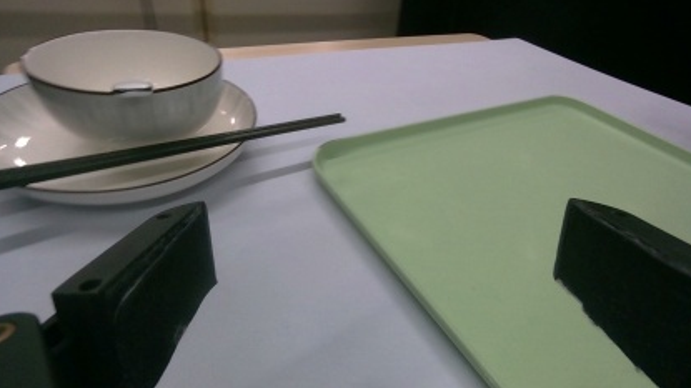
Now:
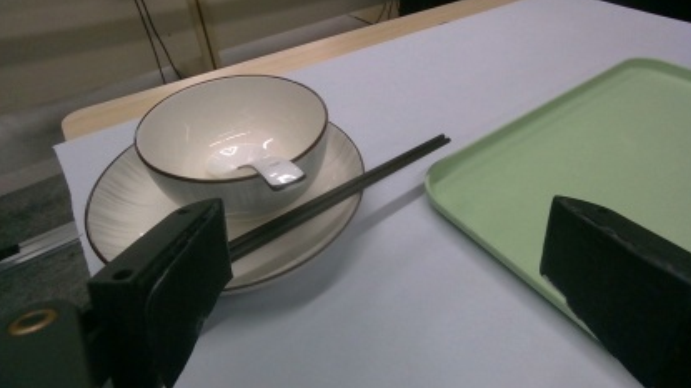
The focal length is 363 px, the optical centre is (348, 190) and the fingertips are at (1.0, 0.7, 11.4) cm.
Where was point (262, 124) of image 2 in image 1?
[157, 69]
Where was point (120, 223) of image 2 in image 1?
[1, 135]
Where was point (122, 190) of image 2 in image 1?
[17, 110]
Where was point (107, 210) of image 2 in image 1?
out of view
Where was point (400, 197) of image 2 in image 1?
[290, 166]
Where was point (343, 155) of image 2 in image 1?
[238, 111]
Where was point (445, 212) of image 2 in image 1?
[325, 183]
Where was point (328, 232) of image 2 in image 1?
[196, 167]
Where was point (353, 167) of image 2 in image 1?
[245, 124]
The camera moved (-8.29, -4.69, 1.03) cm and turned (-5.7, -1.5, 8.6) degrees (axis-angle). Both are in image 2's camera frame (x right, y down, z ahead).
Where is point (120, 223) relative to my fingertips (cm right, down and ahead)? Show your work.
In image 1: (1, 135)
Lens distortion: small
Without the rotation = (1, 135) rotated by (5.7, 1.5, -8.6) degrees = (8, 151)
Shift in x = 8 − 120 = -112 px
Pixels from centre = 8 − 348 = -340 px
Depth = (focal length × move right − pixels from centre × move ahead) ÷ shift = (363 × (-8.29) − (-340) × 1.03) ÷ (-112) = (-3009.27 − (-350.2)) ÷ (-112) = -2659.07 ÷ (-112) = 23.7 cm
Right of the camera ≈ -15.0 cm
Down from the camera ≈ 2.2 cm
From the fingertips = (right, down, depth) − fingertips = (-15.0, 2.2, 23.7) − (1.0, 0.7, 11.4) = (-16.0, 1.5, 12.3) cm
Between the fingers? no
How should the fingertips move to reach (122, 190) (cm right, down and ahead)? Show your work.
In image 1: (17, 110)
Lens distortion: small
Without the rotation = (17, 110) rotated by (5.7, 1.5, -8.6) degrees = (17, 124)
Shift in x = 17 − 122 = -105 px
Pixels from centre = 17 − 348 = -331 px
Depth = (focal length × move right − pixels from centre × move ahead) ÷ shift = (363 × (-8.29) − (-331) × 1.03) ÷ (-105) = (-3009.27 − (-340.93)) ÷ (-105) = -2668.34 ÷ (-105) = 25.4 cm
Right of the camera ≈ -16.0 cm
Down from the camera ≈ 0.0 cm
From the fingertips = (right, down, depth) − fingertips = (-16.0, 0.0, 25.4) − (1.0, 0.7, 11.4) = (-17.0, -0.7, 14.0) cm
Between the fingers? no
